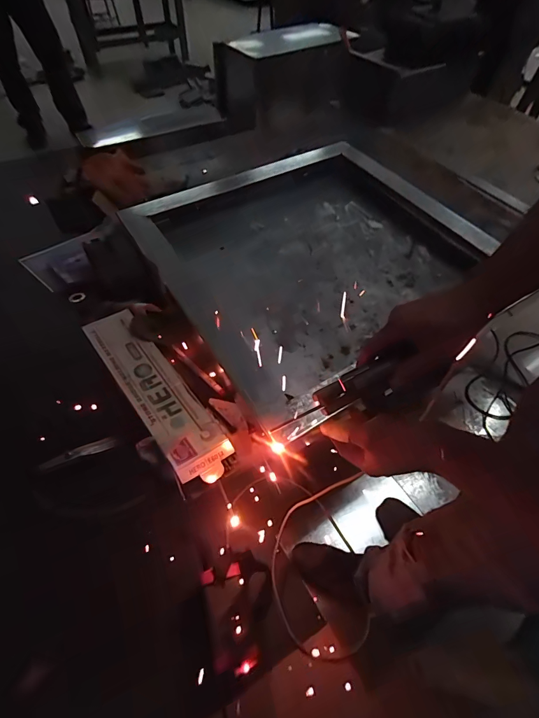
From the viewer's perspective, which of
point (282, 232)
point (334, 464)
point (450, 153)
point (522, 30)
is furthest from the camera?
point (522, 30)

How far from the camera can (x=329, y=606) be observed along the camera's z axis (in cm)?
97.5

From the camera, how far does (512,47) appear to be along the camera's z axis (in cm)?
165.6

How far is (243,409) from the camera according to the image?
0.584 meters

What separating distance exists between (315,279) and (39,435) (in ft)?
2.020

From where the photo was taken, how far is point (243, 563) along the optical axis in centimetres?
100.1

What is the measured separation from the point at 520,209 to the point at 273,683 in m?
1.272

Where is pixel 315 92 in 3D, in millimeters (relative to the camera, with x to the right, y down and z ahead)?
(173, -1015, 1408)

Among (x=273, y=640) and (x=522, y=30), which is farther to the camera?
(x=522, y=30)

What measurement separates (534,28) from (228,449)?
2.380 meters

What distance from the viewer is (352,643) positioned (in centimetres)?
93.8

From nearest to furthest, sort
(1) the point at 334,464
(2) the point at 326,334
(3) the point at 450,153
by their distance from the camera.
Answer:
1. (2) the point at 326,334
2. (1) the point at 334,464
3. (3) the point at 450,153

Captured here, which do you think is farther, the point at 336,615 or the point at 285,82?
the point at 285,82

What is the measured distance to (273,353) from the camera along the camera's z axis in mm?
627

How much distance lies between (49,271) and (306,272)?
19.69 inches

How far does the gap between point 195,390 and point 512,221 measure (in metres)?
0.814

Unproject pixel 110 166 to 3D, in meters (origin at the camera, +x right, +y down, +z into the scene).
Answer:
(-0.368, -0.446, 0.856)

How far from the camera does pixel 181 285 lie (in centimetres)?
68.2

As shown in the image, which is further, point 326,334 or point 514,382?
point 514,382

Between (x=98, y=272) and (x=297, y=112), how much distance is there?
3.767ft

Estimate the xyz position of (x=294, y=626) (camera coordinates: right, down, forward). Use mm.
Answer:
(64, 696, 964)

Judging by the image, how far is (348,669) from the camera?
864 millimetres

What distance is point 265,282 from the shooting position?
28.39 inches
